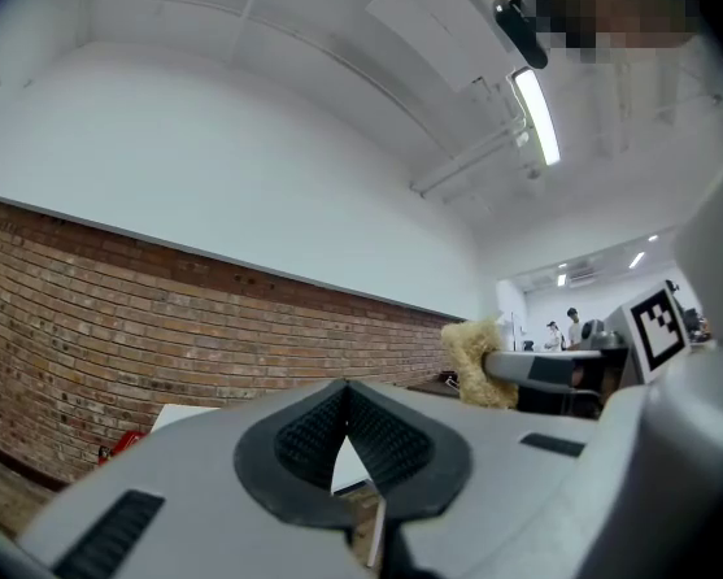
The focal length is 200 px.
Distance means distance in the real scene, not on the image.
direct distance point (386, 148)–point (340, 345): 7.2 ft
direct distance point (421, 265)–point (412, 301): 1.4 ft
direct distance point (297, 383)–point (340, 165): 5.3 ft
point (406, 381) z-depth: 5.3 ft
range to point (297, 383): 3.4 ft
